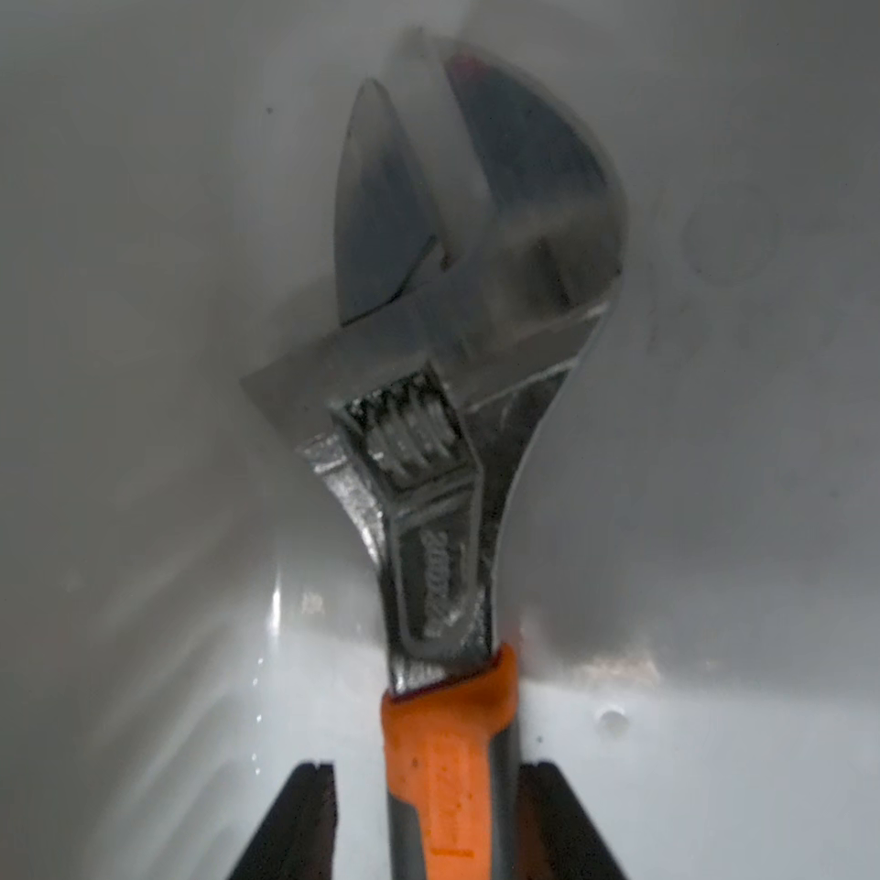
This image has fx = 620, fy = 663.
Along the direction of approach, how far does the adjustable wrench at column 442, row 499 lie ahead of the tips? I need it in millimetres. 19 mm
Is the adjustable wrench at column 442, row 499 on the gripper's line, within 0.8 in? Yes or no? No
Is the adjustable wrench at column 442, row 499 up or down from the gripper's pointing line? Up
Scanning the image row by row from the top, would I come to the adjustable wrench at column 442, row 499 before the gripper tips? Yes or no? Yes
